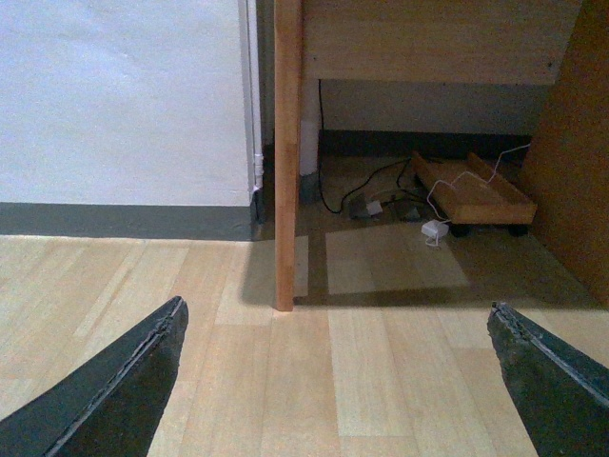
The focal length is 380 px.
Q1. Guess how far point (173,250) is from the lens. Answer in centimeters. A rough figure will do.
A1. That's 103 centimeters.

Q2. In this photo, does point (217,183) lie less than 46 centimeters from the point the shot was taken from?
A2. No

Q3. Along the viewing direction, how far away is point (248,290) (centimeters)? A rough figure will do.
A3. It's about 90 centimeters away.

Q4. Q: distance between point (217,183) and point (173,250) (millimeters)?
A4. Just about 220 millimeters.

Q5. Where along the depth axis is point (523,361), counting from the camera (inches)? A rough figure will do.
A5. About 3 inches from the camera.

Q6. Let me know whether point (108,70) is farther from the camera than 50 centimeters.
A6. Yes

